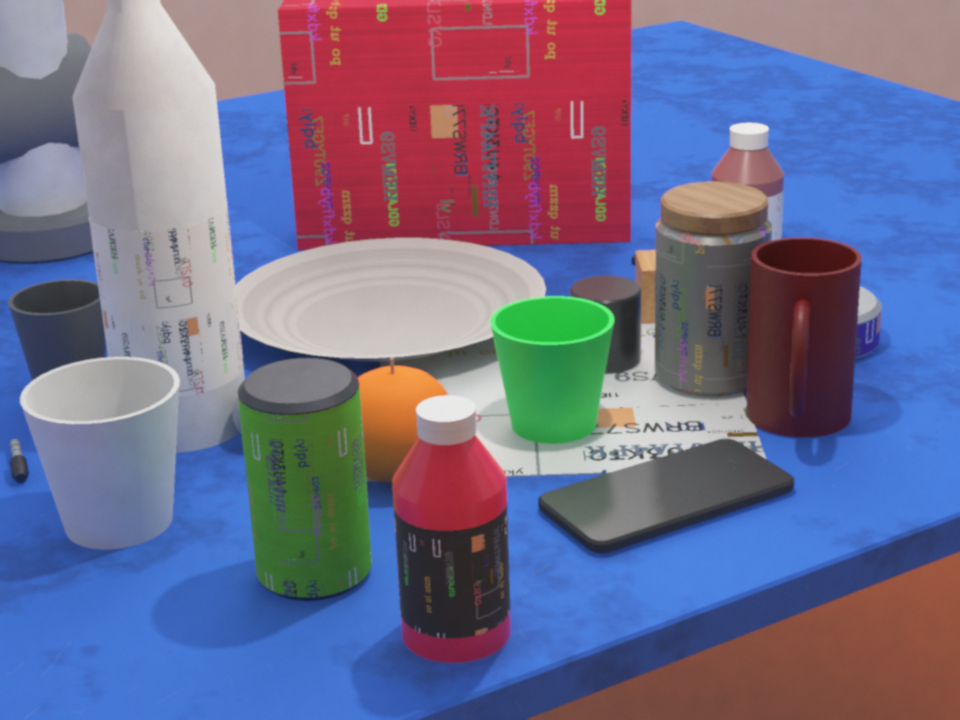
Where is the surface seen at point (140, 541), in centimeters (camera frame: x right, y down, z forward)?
(-20.2, 10.8, 98.2)

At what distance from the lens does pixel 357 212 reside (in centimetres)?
141.9

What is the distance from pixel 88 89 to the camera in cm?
100.7

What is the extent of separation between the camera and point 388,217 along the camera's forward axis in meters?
1.42

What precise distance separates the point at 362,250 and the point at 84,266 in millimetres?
247

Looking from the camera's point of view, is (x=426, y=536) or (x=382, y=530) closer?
(x=426, y=536)

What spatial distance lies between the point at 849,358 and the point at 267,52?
2.48 metres

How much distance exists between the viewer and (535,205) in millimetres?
1413

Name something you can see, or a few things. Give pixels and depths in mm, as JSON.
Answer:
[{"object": "cup", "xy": [59, 329], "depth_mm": 1123}, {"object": "plate", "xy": [382, 298], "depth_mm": 1313}]

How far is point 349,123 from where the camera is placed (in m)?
1.39

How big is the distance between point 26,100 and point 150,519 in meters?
0.54

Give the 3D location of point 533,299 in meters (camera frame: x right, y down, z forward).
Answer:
(0.036, -0.041, 1.108)

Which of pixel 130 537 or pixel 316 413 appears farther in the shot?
pixel 130 537

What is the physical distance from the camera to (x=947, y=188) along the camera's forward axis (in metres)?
1.53

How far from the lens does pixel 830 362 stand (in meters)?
1.06

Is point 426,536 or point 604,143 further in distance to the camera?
point 604,143

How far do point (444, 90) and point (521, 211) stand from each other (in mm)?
124

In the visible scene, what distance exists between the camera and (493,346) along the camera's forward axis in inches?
48.38
